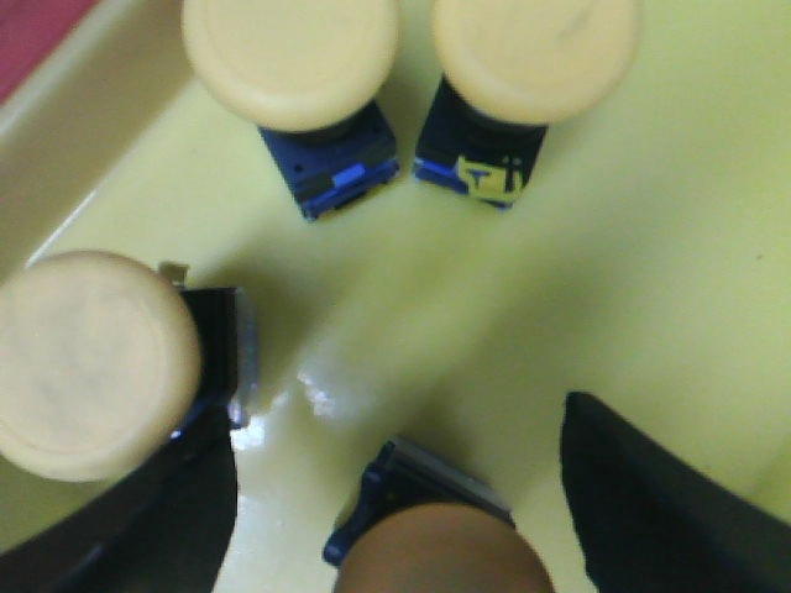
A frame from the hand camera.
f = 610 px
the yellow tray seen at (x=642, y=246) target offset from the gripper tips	right 2.8 in, up 0.7 in, forward 3.0 in
